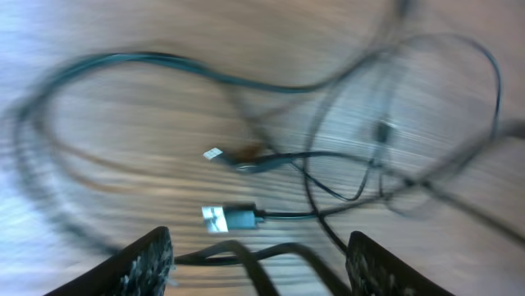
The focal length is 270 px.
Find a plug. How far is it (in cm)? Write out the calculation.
Location: (238, 216)
Edge pixels: (204, 220), (261, 213)
Apparent span = sqrt((261 - 204)**2 + (220 - 213)**2) = 57 px
Physical span ~ 5.0 cm
Distance from the camera = focal length * physical span / apparent span = 270 * 5.0 / 57 = 23.7 cm
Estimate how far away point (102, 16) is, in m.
0.153
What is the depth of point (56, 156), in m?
0.162
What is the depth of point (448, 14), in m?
0.274
